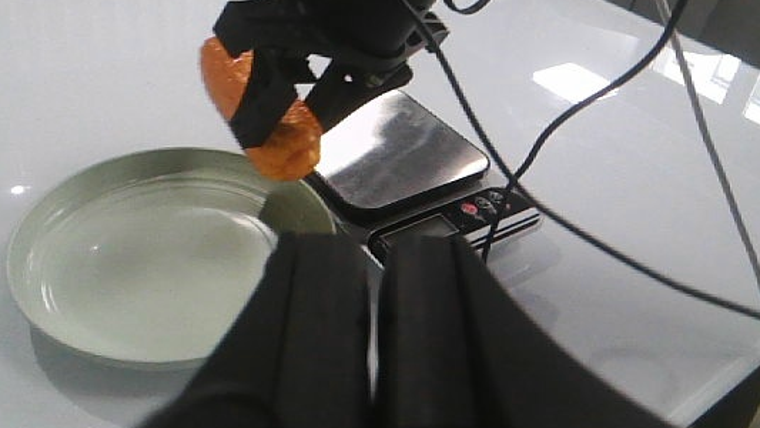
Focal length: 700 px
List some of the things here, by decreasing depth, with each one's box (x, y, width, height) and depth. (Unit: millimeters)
- black digital kitchen scale: [309, 91, 231, 169], 519 mm
- light green plate: [7, 148, 328, 220], 449 mm

